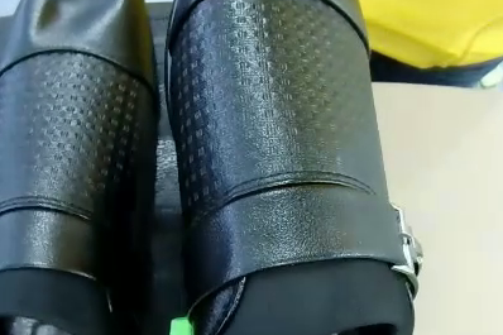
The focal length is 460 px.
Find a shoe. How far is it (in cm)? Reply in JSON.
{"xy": [300, 300], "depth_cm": 10.6}
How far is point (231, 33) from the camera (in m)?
0.130
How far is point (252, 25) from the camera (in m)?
0.128
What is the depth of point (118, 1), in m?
0.187
